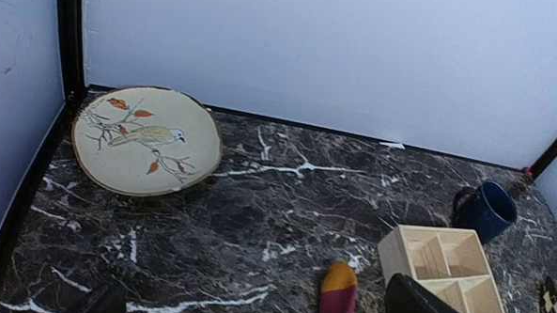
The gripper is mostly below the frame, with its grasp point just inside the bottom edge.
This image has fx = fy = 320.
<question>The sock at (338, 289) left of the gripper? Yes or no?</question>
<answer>No.</answer>
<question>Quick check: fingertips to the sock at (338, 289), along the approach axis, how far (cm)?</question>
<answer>15.3 cm.</answer>
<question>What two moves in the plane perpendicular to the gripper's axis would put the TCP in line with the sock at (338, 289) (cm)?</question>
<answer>Right by 9.5 cm; down by 19.7 cm.</answer>
